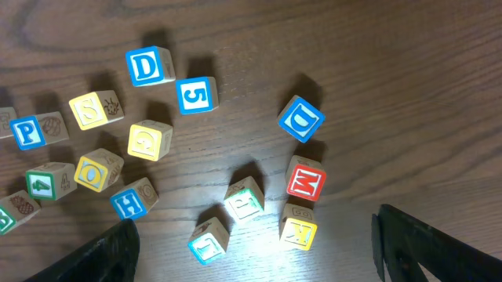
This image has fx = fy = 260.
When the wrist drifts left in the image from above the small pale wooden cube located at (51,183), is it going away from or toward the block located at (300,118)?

Away from.

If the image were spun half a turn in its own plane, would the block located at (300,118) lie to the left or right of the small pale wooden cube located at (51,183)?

Left.

